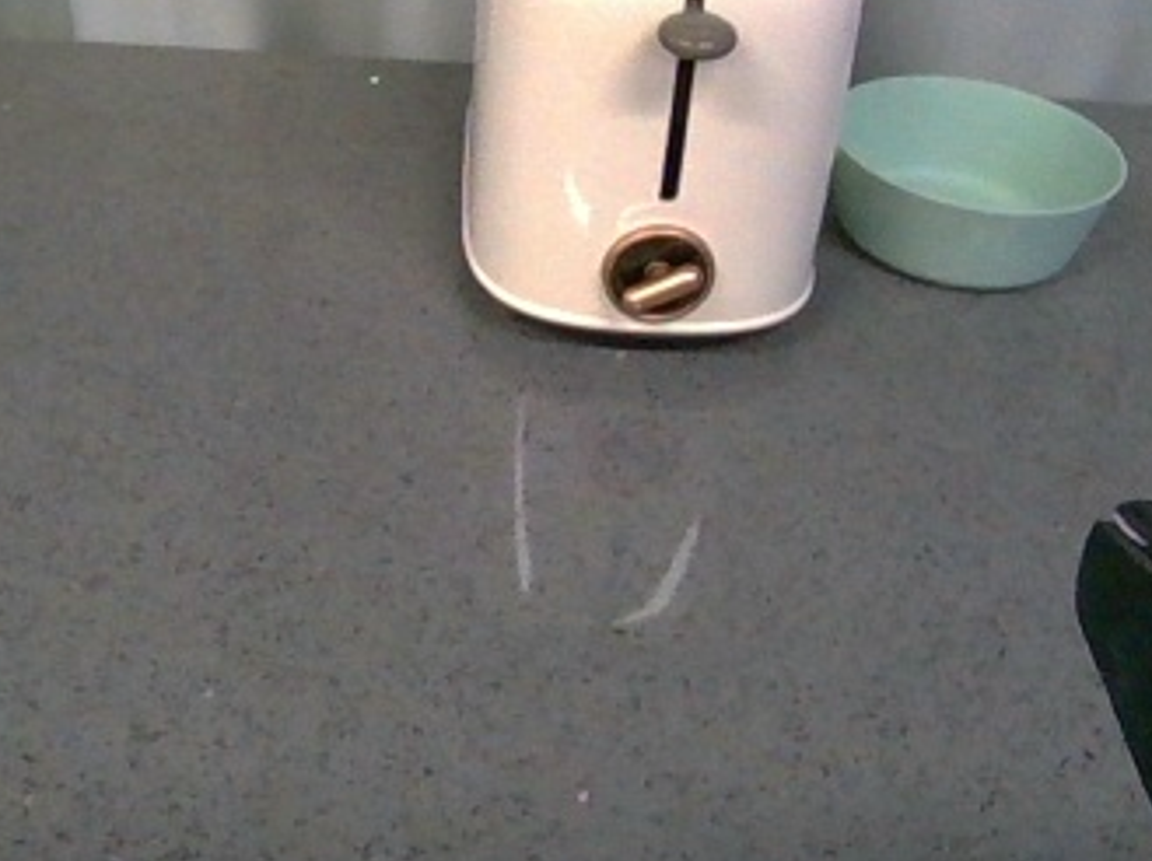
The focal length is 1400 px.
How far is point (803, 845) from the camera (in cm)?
35.0
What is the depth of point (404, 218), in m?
0.614
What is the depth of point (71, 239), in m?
0.595
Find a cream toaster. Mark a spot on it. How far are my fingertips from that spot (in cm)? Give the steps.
Where the fingertips would meet: at (513, 545), depth ≈ 10.2 cm
Cream toaster: at (667, 29), depth ≈ 43.0 cm
Ahead = object depth - fingertip depth = 43.0 - 10.2 = 32.8 cm
Right of the fingertips ≈ 7.6 cm
Down from the fingertips ≈ -8.9 cm
Straight-line distance = sqrt(ahead^2 + right^2 + down^2) = sqrt(32.8^2 + 7.6^2 + (-8.9)^2) = 34.8 cm
